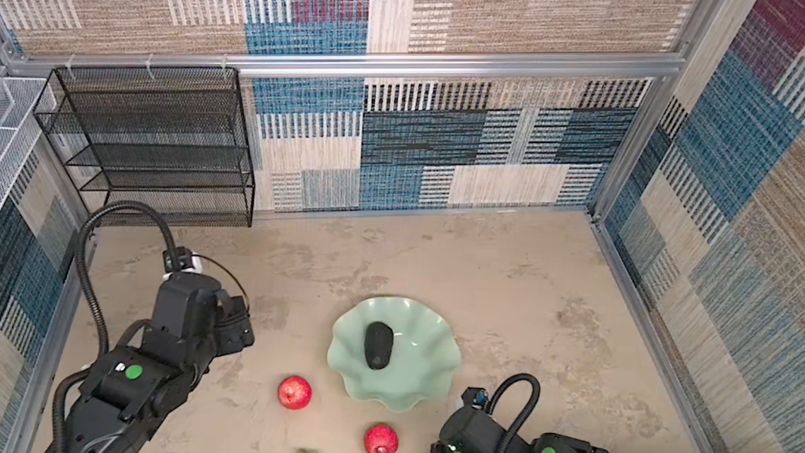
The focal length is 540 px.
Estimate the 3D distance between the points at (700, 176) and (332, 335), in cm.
70.5
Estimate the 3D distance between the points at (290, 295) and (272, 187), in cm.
27.2
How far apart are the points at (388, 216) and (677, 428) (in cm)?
69.4
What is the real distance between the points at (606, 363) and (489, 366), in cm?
21.3
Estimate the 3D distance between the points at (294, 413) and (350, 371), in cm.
12.4
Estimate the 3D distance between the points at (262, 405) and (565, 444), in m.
0.51
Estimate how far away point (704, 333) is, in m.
0.95
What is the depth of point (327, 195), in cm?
123.6
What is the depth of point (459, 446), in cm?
65.1
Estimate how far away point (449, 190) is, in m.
1.24
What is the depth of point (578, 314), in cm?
105.9
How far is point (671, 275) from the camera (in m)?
1.03
